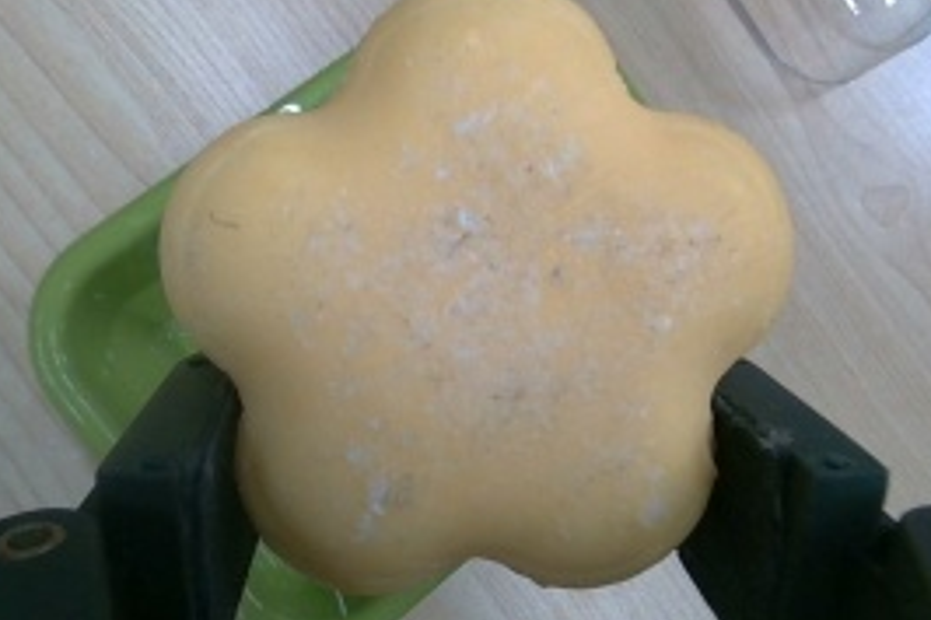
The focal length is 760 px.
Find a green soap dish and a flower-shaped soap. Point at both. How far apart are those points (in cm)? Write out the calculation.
Green soap dish: pixel (85, 327), depth ~ 13.1 cm
Flower-shaped soap: pixel (481, 278), depth ~ 7.5 cm
Difference across the image ~ 6.3 cm
Depth difference = 13.1 - 7.5 = 5.6 cm
Straight-line distance = sqrt(difference across the image**2 + depth difference**2) = sqrt(6.3**2 + 5.6**2) = 8.4 cm
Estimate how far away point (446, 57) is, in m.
0.07
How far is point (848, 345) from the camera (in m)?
0.20
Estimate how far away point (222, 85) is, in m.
0.17
